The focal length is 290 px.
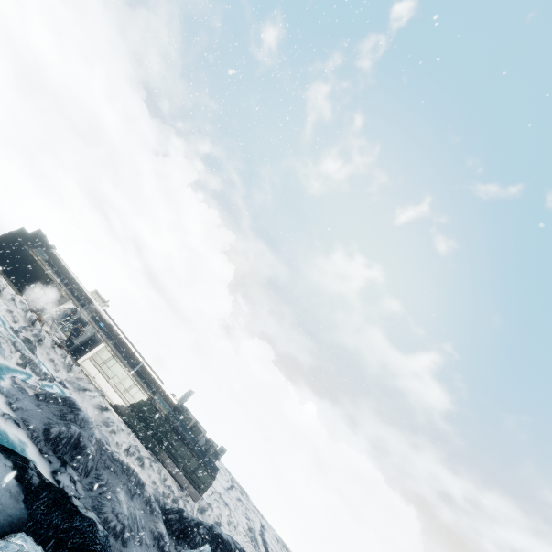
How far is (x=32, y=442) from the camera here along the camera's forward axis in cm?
1226

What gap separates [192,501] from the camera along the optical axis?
29.6 meters

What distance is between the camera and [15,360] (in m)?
17.0

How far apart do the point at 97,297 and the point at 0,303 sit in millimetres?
12689

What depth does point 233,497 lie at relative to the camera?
156 feet

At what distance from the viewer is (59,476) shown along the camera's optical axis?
1195cm

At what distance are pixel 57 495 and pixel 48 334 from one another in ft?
73.1

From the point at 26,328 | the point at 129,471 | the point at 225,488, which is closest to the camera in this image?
the point at 129,471

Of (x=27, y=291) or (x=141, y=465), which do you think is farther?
(x=27, y=291)

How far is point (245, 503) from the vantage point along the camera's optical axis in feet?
171

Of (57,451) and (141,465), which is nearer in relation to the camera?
(57,451)

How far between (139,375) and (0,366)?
73.2 ft

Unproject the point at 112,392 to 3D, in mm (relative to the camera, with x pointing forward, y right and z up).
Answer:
(28843, -16147, -11398)

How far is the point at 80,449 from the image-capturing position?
44.8 feet

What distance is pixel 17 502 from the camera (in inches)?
315

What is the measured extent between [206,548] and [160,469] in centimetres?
2441

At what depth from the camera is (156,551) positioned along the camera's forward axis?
15.0 meters

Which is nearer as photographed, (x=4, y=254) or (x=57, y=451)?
(x=57, y=451)

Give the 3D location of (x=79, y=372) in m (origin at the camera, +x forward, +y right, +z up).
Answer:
(27.52, -18.53, -9.01)

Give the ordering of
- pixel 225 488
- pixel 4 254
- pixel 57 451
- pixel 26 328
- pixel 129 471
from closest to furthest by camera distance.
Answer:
pixel 57 451
pixel 129 471
pixel 26 328
pixel 4 254
pixel 225 488

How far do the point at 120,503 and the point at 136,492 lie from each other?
2576 mm

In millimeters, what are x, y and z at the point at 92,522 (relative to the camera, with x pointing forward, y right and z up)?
(9024, -5630, -7502)

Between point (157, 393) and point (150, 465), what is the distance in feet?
24.1
